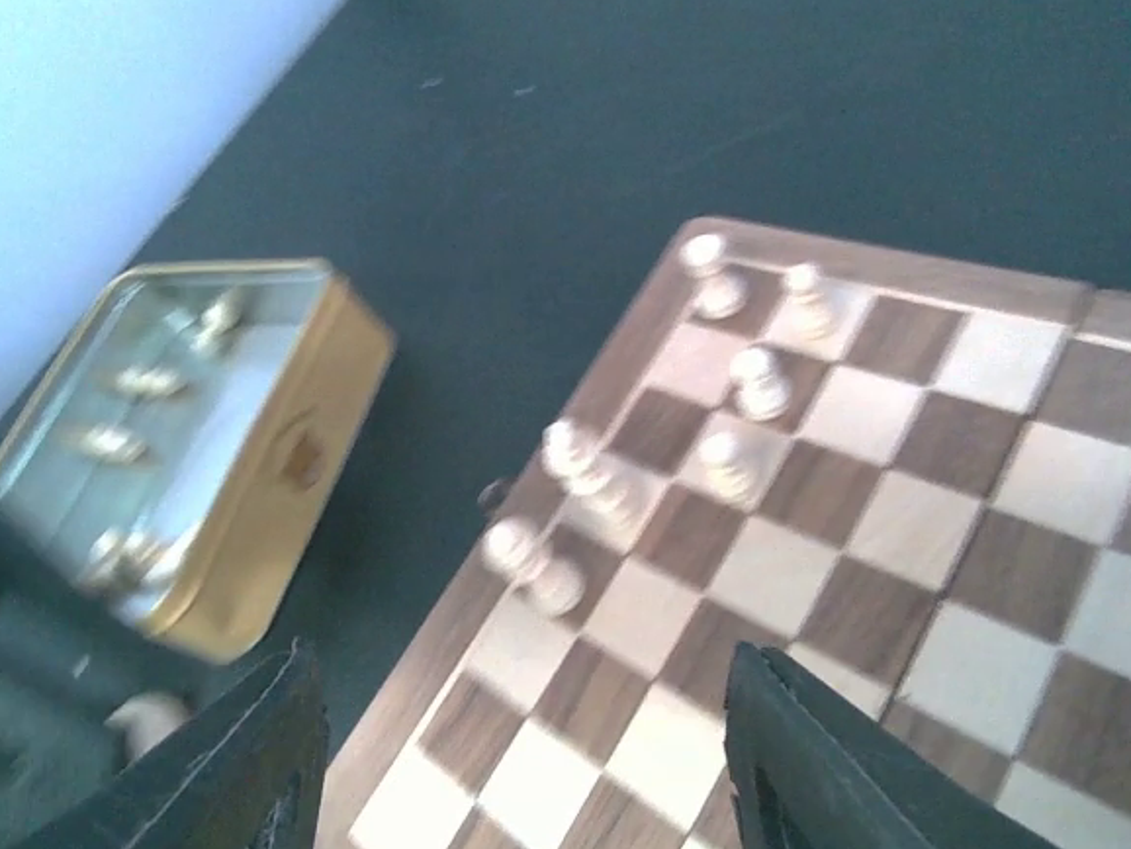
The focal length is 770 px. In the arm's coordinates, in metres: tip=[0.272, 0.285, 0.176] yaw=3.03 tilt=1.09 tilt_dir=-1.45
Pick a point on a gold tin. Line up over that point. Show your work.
Gold tin: at (247, 505)
Going straight down, the gripper lands at: (738, 820)
Error right in the picture ≈ -0.189 m
Error up in the picture ≈ 0.131 m
Picture right, in the arm's axes = (cos(yaw), sin(yaw)) = (cos(3.03), sin(3.03)) = (-0.994, 0.111)
Picture up, in the arm's axes = (-sin(yaw), cos(yaw)) = (-0.111, -0.994)
Move = error right × picture right + error up × picture up = -0.189 × (-0.994, 0.111) + 0.131 × (-0.111, -0.994) = (0.173, -0.151) m
New position = tip + move = (0.272, 0.285) + (0.173, -0.151) = (0.445, 0.134) m
Length of the move = √(0.173² + (-0.151)²) = 0.230 m
Lined up to begin with (within 0.02 m)? 0.230 ≥ 0.02, so no
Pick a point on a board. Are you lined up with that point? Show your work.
Board: at (930, 540)
Going straight down, the gripper lands at: (738, 820)
Error right in the picture ≈ 0.066 m
Error up in the picture ≈ 0.069 m
Picture right, in the arm's axes = (cos(yaw), sin(yaw)) = (cos(3.03), sin(3.03)) = (-0.994, 0.111)
Picture up, in the arm's axes = (-sin(yaw), cos(yaw)) = (-0.111, -0.994)
Move = error right × picture right + error up × picture up = 0.066 × (-0.994, 0.111) + 0.069 × (-0.111, -0.994) = (-0.073, -0.061) m
New position = tip + move = (0.272, 0.285) + (-0.073, -0.061) = (0.199, 0.224) m
Length of the move = √((-0.073)² + (-0.061)²) = 0.095 m
Lined up (within 0.02 m)? 0.095 ≥ 0.02, so no
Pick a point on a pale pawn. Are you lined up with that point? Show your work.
Pale pawn: at (721, 290)
Going straight down, the gripper lands at: (738, 820)
Error right in the picture ≈ 0.024 m, ignoring height (the point only appears left of the landing spot because of the viewpoint)
Error up in the picture ≈ 0.172 m
Picture right, in the arm's axes = (cos(yaw), sin(yaw)) = (cos(3.03), sin(3.03)) = (-0.994, 0.111)
Picture up, in the arm's axes = (-sin(yaw), cos(yaw)) = (-0.111, -0.994)
Move = error right × picture right + error up × picture up = 0.024 × (-0.994, 0.111) + 0.172 × (-0.111, -0.994) = (-0.043, -0.168) m
New position = tip + move = (0.272, 0.285) + (-0.043, -0.168) = (0.229, 0.117) m
Length of the move = √((-0.043)² + (-0.168)²) = 0.173 m
Lined up (within 0.02 m)? 0.173 ≥ 0.02, so no
